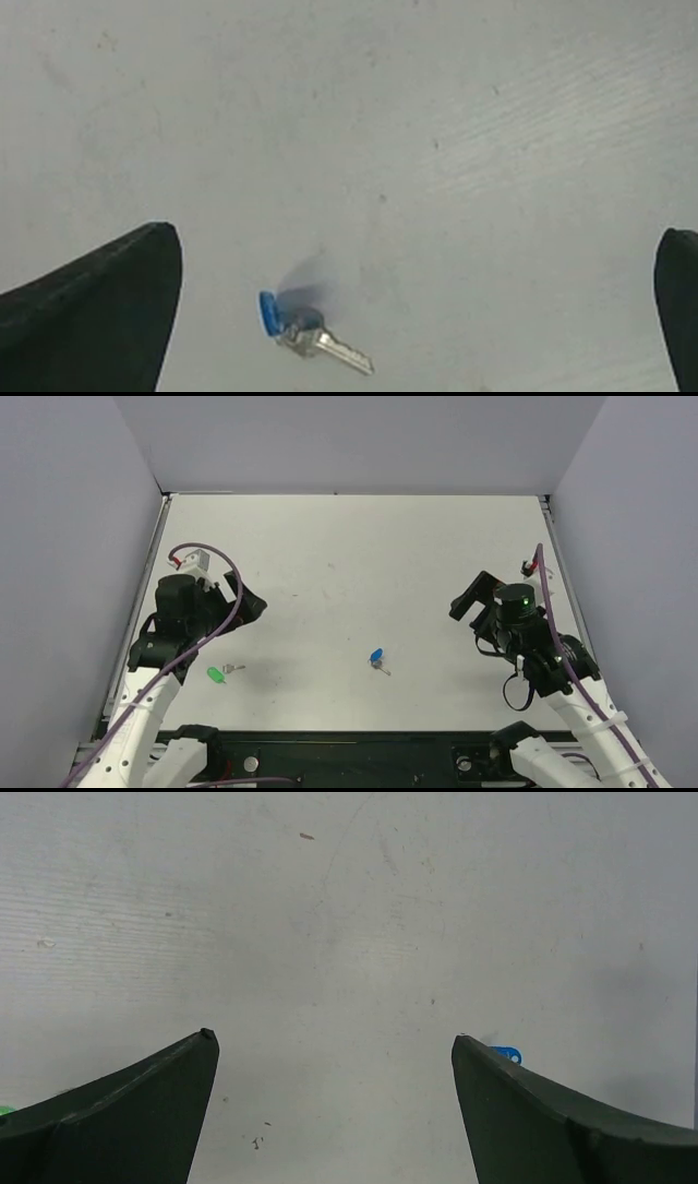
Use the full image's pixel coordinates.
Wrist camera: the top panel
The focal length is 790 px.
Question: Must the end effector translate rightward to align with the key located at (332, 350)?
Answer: No.

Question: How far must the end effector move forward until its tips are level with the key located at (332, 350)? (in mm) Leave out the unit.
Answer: 92

